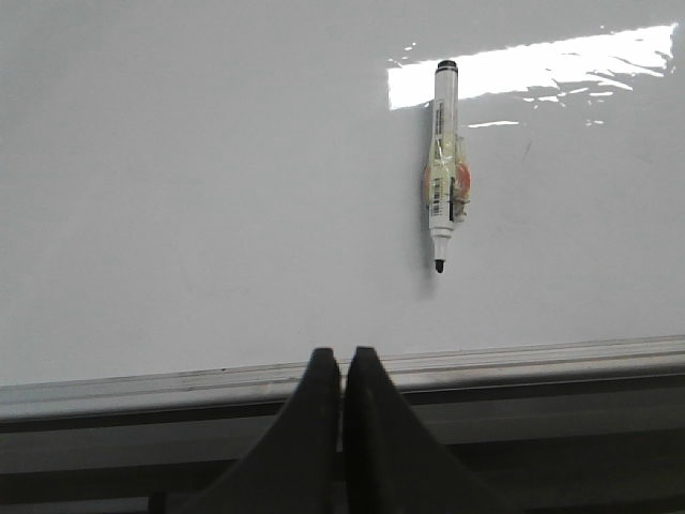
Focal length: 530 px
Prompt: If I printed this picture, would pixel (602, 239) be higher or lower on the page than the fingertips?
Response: In the picture, pixel (602, 239) appears higher than the fingertips.

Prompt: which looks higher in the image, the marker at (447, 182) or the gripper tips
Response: The marker at (447, 182) is higher in the image.

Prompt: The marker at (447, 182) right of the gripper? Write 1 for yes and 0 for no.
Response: 1

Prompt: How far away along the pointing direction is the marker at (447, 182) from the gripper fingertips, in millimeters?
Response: Still 212 millimeters.

